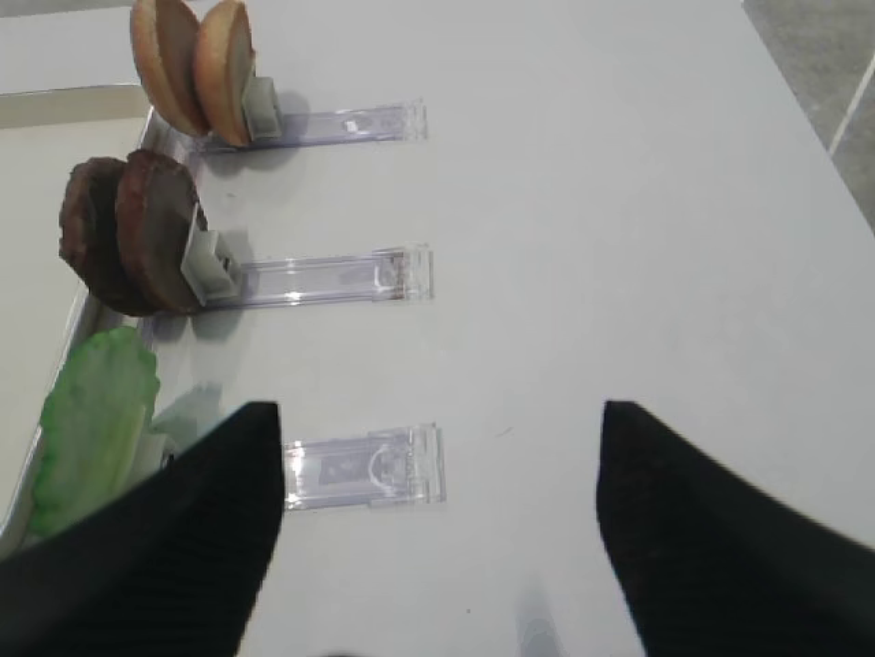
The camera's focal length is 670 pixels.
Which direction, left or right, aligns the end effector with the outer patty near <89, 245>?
left
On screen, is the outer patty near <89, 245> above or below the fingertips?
above
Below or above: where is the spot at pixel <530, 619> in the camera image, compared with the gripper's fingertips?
below
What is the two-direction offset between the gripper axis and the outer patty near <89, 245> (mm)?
175 to the left, 28 down
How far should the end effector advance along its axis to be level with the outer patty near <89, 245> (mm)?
222
